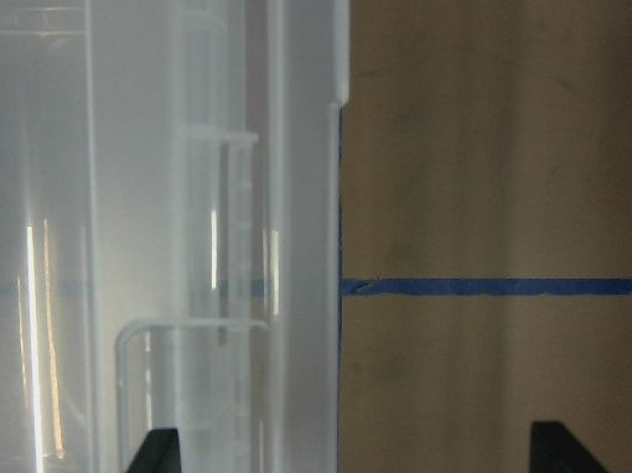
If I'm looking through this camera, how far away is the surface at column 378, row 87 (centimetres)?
31.7 cm.
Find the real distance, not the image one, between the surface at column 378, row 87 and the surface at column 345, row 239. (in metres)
0.086 m.
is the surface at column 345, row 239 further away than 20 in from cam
Nope.
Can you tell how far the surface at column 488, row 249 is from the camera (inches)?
13.0 in.
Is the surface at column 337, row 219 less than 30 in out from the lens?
Yep.
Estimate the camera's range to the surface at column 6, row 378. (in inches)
12.7 in.
